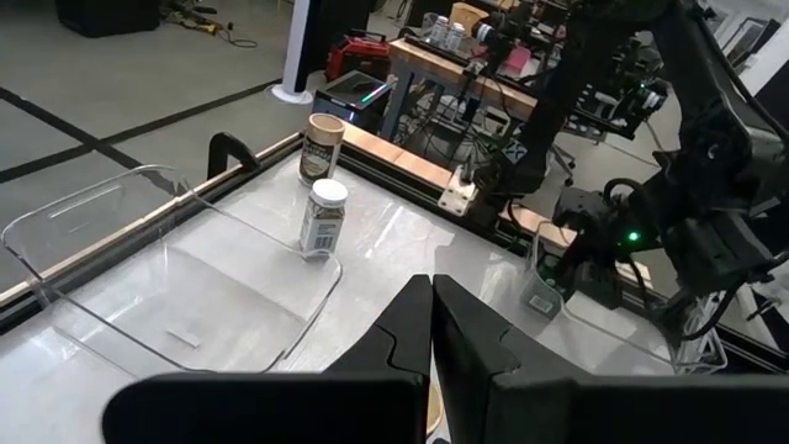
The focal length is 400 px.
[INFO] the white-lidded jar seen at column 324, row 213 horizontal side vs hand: Left.
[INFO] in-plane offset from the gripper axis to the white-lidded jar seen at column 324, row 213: Left: 10.3 centimeters, then down: 10.3 centimeters.
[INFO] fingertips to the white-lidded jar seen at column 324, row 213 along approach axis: 38.3 centimeters.
